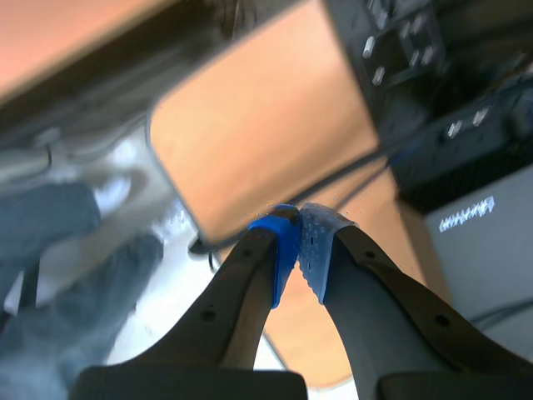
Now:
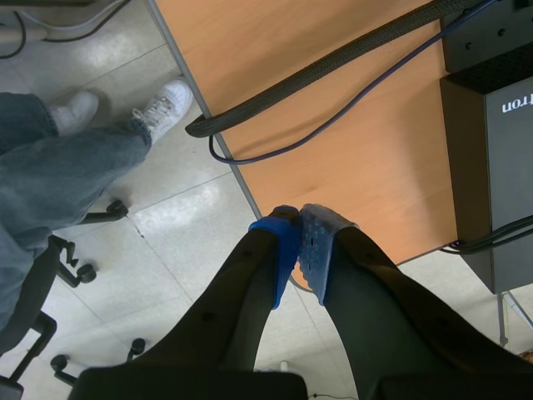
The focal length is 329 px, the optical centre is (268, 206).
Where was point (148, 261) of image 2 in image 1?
hidden
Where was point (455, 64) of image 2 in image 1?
[403, 185]
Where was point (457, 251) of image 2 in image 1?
hidden
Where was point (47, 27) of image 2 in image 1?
[69, 150]
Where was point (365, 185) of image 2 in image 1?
hidden
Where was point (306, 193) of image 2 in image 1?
[295, 297]
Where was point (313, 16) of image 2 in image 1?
[284, 161]
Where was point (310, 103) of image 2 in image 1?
hidden
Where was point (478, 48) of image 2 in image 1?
[418, 173]
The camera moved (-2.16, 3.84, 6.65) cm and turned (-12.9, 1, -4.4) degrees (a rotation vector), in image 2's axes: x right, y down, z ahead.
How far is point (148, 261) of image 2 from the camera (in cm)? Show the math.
In image 1: hidden, so can't triangulate
Depth by eye: about 133.1 cm
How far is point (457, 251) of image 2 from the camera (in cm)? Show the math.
In image 1: hidden, so can't triangulate
Depth by eye: about 42.8 cm
